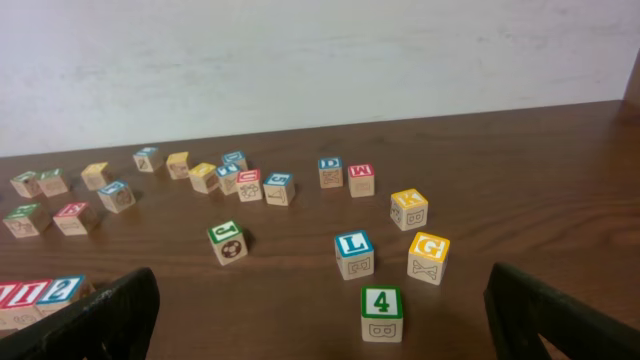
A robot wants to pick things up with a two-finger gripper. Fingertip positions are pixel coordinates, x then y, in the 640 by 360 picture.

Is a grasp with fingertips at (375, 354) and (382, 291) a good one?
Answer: Yes

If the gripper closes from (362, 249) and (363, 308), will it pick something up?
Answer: No

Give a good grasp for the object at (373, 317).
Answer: [[348, 319], [414, 321]]

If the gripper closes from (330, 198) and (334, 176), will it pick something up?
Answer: No

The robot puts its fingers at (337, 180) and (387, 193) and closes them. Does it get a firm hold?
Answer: No

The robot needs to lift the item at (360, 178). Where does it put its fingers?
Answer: [[344, 187], [378, 186]]

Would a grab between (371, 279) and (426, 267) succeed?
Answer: No

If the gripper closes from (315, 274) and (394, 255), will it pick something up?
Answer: Yes

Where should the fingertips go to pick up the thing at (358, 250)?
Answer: [[327, 267], [379, 255]]

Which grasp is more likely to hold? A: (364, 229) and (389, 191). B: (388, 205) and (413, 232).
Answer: B

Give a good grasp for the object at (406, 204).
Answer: [[379, 218], [430, 207]]

